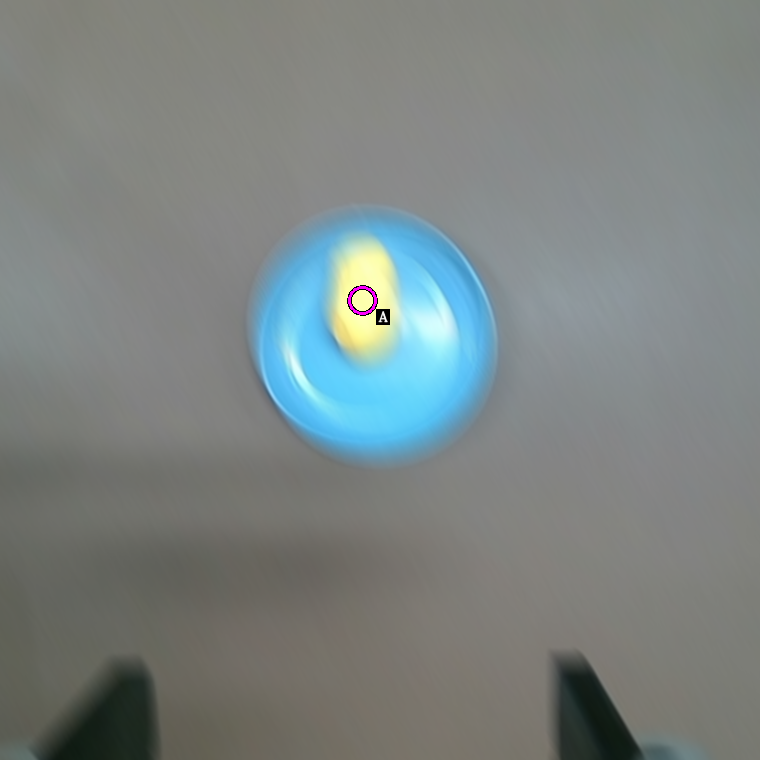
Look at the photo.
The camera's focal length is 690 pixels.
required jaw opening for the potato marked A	2.0 inches
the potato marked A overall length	3.6 inches
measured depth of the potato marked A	20.9 inches
